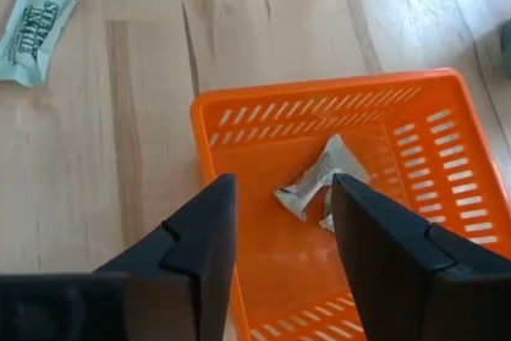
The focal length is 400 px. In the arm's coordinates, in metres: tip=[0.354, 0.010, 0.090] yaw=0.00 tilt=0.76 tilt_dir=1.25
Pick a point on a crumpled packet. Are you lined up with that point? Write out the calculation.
Crumpled packet: at (322, 181)
Where the gripper would land if it went straight down: (218, 232)
Error right in the image ≈ 0.055 m
Error up in the image ≈ 0.028 m
Image right, in the arm's axes = (cos(yaw), sin(yaw)) = (cos(0.00), sin(0.00)) = (1.000, 0.000)
Image up, in the arm's axes = (-sin(yaw), cos(yaw)) = (0.000, 1.000)
Move = error right · image right + error up · image up = 0.055 · (1.000, 0.000) + 0.028 · (0.000, 1.000) = (0.055, 0.028) m
Goal = tip + move = (0.354, 0.010) + (0.055, 0.028) = (0.409, 0.038) m
Distance to move = √(0.055² + 0.028²) = 0.062 m
Lined up (within 0.02 m)? 0.062 ≥ 0.02, so no
